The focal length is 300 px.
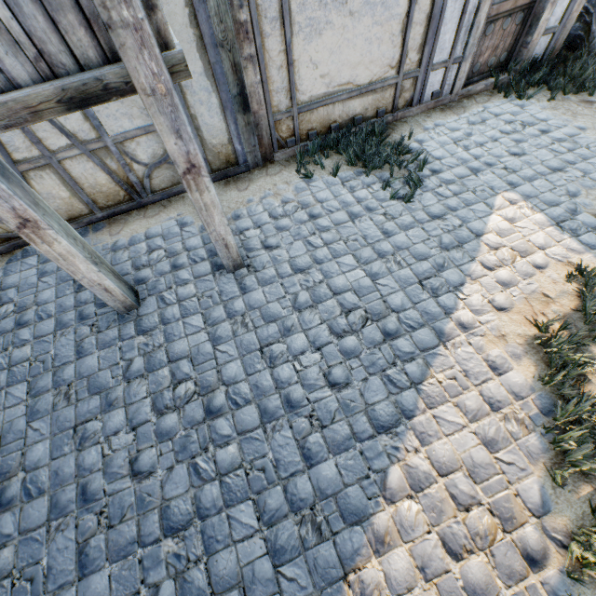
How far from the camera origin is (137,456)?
2.81 m

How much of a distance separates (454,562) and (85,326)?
433cm

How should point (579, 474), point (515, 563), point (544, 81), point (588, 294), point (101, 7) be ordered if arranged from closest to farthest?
point (101, 7) < point (515, 563) < point (579, 474) < point (588, 294) < point (544, 81)

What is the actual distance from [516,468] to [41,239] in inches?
176

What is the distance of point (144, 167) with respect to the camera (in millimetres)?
4223

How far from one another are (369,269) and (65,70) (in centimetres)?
314

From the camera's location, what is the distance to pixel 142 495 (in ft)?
8.67

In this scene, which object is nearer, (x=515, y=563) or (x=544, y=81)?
(x=515, y=563)

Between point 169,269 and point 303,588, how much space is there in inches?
139

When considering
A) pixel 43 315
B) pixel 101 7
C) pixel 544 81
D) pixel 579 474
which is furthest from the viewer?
pixel 544 81

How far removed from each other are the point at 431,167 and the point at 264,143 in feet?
8.50

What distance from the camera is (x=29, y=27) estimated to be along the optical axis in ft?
5.51

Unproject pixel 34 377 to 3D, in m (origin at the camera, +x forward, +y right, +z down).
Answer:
(3.33, -2.94, 0.89)

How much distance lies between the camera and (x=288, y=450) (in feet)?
8.95

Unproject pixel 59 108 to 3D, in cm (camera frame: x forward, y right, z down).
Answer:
(194, -156, -124)

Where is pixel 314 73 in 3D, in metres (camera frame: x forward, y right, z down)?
(4.15, 0.23, -3.13)

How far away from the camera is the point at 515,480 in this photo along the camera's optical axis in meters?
2.46

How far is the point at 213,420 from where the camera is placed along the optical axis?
2918mm

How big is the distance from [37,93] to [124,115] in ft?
6.95

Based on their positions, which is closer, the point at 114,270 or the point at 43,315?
the point at 114,270

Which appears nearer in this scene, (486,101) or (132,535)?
(132,535)

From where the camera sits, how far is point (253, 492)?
2.58m

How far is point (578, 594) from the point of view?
2.05 metres
